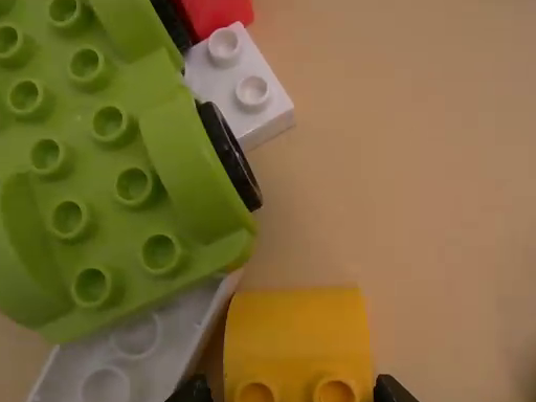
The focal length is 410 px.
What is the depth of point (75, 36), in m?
0.097
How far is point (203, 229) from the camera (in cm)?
8.5
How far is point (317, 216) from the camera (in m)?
0.113
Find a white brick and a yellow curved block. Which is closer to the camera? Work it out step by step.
White brick: pixel (241, 87), depth ≈ 10.9 cm
Yellow curved block: pixel (299, 341), depth ≈ 8.7 cm
Comparison: 8.7 < 10.9
Closer: yellow curved block
